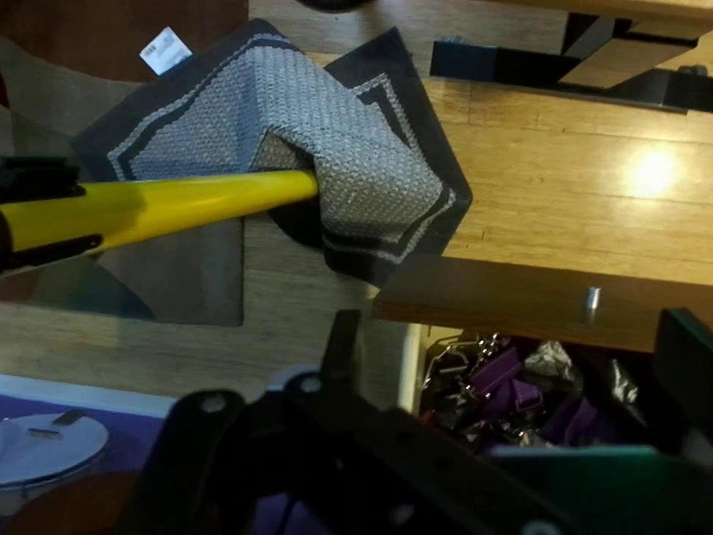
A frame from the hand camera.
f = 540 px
What's the straight distance from pixel column 287, row 136 over to the drawer seen at column 505, row 293 (inches)? Use a full sentence.

The straight-line distance between pixel column 287, row 136 and the drawer seen at column 505, row 293 is 30.1 inches.

What's the straight distance from the knob seen at column 592, row 299 over to the post seen at column 172, row 207 (inches)? Use a full sentence.

The straight-line distance between the knob seen at column 592, row 299 and the post seen at column 172, row 207 is 18.3 inches.

What's the straight distance from pixel column 82, row 41 over to pixel column 709, row 498 (inches)? Use a full sentence.

The straight-line distance between pixel column 82, row 41 and pixel column 709, row 498 is 67.3 inches.

What's the straight distance from pixel column 434, row 336 over to pixel column 67, row 142 (inches)? Use a full sentence.

The straight-line distance between pixel column 434, row 336 and pixel column 67, row 142 is 53.2 inches.

What's the straight distance from pixel column 361, row 50 over to pixel column 50, row 469 (inches)? Use a full sentence.

The straight-line distance between pixel column 361, row 50 and pixel column 50, row 469 is 45.2 inches.

How far is the post seen at column 172, row 207 from me, looking through this camera (inches)? Use a full sentence.

In this image, the depth of the post seen at column 172, row 207 is roughly 25.5 inches.

